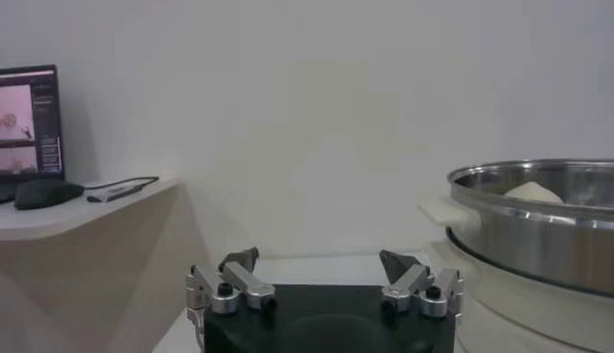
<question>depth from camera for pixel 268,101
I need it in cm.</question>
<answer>67.7 cm</answer>
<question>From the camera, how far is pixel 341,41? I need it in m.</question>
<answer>0.650 m</answer>
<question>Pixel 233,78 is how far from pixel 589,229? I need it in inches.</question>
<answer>24.6 in</answer>
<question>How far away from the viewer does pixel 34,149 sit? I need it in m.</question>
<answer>0.671 m</answer>
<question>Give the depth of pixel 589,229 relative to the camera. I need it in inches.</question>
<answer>10.0 in</answer>
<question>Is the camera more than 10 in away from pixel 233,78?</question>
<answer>yep</answer>
